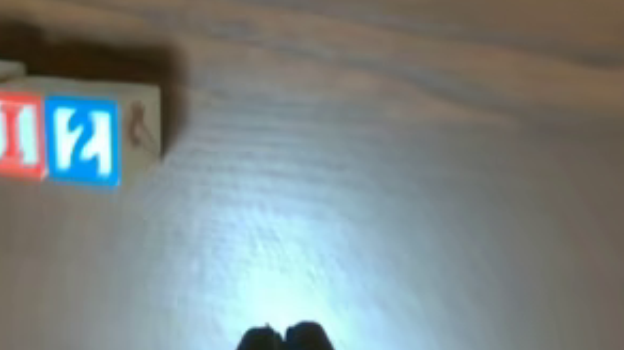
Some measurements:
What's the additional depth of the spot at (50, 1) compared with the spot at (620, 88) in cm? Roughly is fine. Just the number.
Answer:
5
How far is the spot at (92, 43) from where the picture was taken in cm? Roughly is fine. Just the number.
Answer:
25
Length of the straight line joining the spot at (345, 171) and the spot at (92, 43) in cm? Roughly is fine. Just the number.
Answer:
11
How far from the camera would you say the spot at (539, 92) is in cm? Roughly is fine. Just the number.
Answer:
22
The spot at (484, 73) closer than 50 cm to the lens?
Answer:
yes
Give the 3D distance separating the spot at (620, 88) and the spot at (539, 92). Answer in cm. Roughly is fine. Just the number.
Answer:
2
